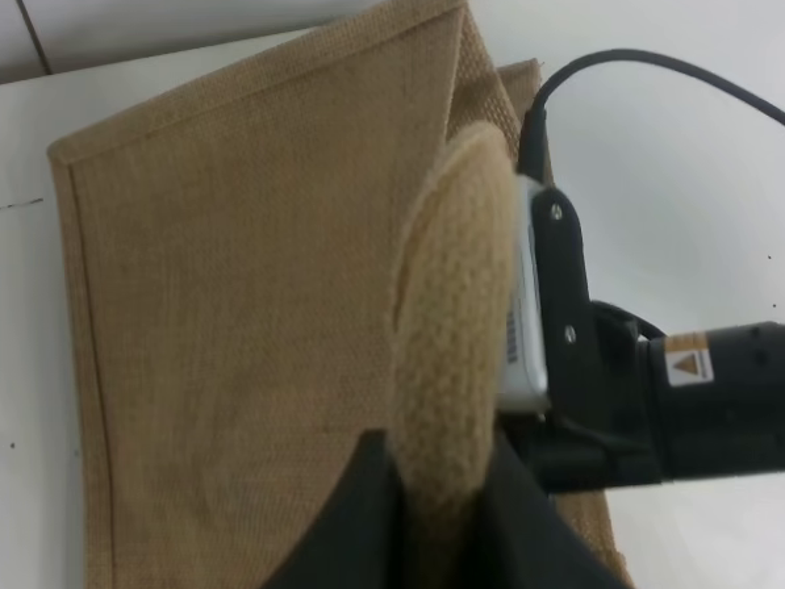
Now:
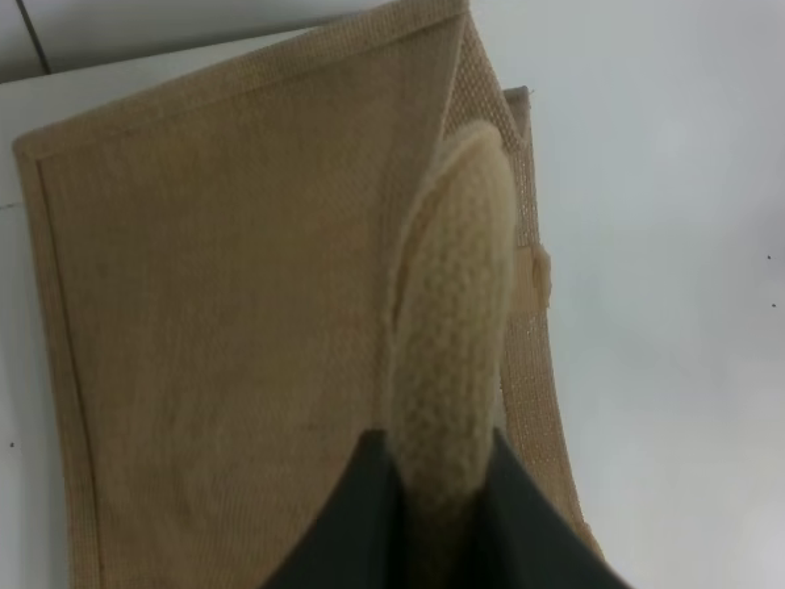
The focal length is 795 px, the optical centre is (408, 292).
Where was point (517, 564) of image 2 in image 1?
on the gripper
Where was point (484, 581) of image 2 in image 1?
on the gripper
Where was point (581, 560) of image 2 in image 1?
on the gripper
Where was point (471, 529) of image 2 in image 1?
on the gripper
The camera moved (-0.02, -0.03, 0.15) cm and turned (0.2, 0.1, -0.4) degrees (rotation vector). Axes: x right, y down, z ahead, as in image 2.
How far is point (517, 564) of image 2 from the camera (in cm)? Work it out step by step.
In image 1: it moves with the camera, so can't triangulate
Depth ≈ 8.4 cm
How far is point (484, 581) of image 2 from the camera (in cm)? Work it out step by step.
In image 1: it moves with the camera, so can't triangulate
Depth ≈ 9.5 cm
